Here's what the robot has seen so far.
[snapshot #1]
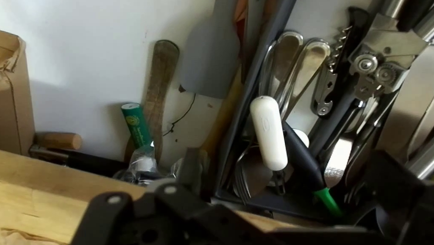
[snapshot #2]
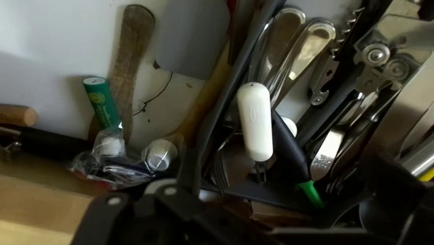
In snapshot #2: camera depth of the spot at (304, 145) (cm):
35.9
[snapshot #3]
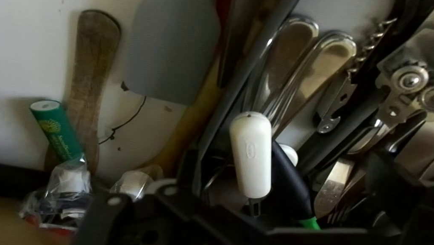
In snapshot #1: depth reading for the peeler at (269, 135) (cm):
33.6
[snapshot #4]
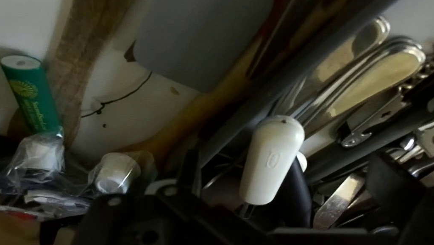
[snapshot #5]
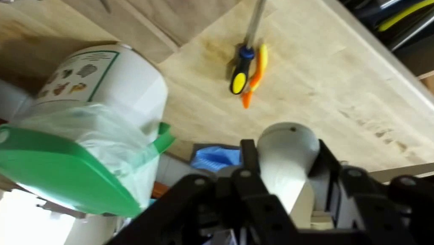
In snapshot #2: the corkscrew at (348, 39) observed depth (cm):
26.0
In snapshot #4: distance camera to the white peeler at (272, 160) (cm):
18.9
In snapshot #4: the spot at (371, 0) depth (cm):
11.4
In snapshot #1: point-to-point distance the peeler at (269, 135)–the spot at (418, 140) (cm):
16.9
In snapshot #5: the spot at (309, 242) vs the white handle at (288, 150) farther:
white handle at (288, 150)
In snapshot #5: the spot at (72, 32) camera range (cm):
49.2
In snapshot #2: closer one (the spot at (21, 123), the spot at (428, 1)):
spot at (428, 1)
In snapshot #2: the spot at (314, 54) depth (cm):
26.9
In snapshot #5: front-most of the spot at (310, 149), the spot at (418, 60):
spot at (310, 149)
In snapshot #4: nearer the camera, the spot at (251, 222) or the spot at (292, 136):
spot at (292, 136)
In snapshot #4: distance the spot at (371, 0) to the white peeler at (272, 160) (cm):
10.4
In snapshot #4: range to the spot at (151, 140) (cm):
26.0
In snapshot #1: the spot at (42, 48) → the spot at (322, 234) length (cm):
36.5
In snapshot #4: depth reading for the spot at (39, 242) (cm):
29.3
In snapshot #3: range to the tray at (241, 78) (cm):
18.2
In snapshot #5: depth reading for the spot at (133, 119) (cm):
45.9
